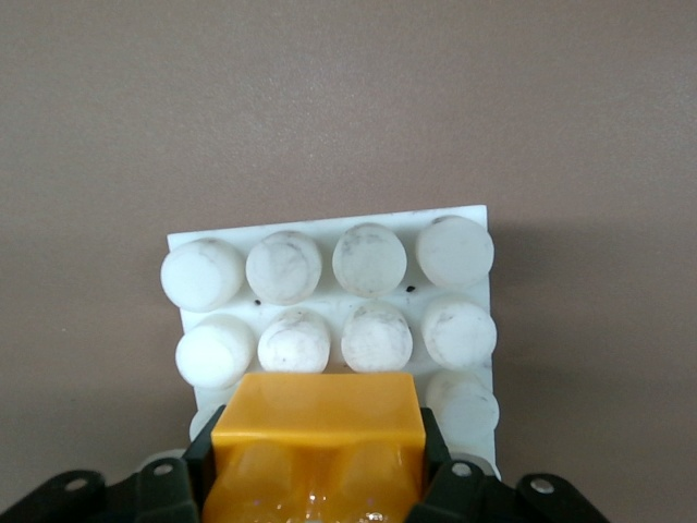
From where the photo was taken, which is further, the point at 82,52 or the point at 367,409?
the point at 82,52

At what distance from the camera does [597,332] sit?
7.16 inches

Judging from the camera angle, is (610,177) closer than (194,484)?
No

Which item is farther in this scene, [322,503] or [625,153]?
[625,153]

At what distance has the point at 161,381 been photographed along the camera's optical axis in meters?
0.190

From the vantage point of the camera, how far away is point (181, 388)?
0.191 metres

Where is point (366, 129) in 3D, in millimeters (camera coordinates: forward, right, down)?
(166, 6, -54)

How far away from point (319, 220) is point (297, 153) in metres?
0.028

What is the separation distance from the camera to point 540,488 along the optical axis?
10.2 centimetres

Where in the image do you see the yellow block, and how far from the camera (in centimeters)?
[316, 436], 11.9 centimeters

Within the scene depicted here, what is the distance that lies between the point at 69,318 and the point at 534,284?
0.664 ft

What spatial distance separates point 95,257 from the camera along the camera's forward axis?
179mm

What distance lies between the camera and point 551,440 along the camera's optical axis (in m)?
0.193

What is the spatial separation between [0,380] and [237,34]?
18.5 cm

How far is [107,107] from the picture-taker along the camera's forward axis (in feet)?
0.545

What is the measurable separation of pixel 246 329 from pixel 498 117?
5.18 inches

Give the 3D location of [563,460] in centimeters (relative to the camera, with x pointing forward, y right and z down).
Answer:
(19.5, 9.8, 9.0)

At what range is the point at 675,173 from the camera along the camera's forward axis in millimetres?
168
